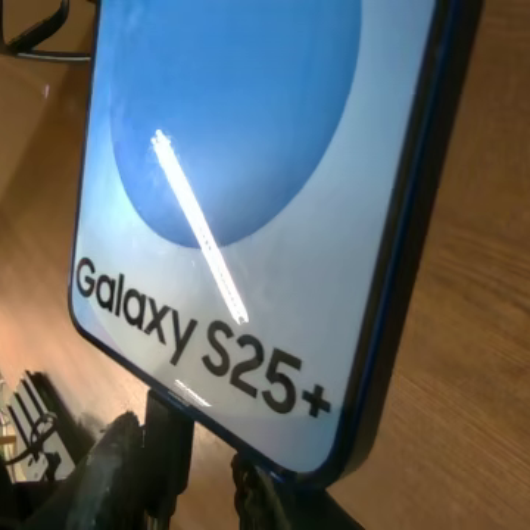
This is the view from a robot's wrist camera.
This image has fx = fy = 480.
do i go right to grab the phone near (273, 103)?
Yep.
